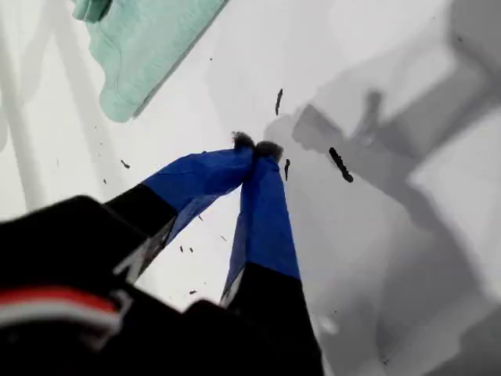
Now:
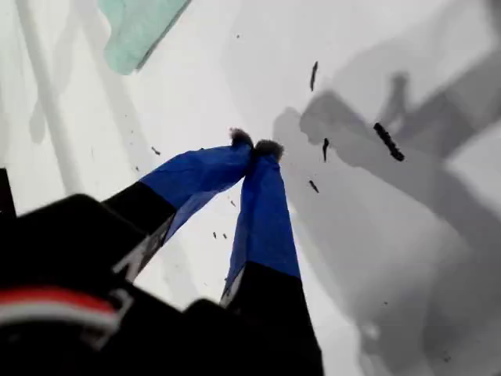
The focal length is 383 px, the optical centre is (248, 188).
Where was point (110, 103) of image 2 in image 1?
[80, 116]
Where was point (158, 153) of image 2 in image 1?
[127, 167]
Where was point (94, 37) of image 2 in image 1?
[66, 50]
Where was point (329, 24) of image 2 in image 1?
[293, 59]
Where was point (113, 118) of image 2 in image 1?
[82, 131]
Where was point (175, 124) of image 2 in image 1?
[146, 139]
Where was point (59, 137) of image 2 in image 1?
[23, 147]
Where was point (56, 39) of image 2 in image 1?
[25, 49]
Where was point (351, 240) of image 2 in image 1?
[310, 254]
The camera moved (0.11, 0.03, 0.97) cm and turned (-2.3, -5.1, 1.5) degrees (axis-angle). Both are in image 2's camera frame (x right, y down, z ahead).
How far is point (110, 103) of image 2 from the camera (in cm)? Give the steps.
In image 1: (80, 116)
Lens distortion: small
Corrected for the turn = (80, 116) rotated by (2.3, 5.1, -1.5) degrees = (116, 107)
Parallax in x = 116 − 110 = 6 px, too small to triangulate
Depth ≈ 29.1 cm
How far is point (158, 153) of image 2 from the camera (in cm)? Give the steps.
In image 1: (127, 167)
Lens distortion: small
Corrected for the turn = (127, 167) rotated by (2.3, 5.1, -1.5) degrees = (163, 155)
Parallax in x = 163 − 158 = 5 px, too small to triangulate
Depth ≈ 24.3 cm
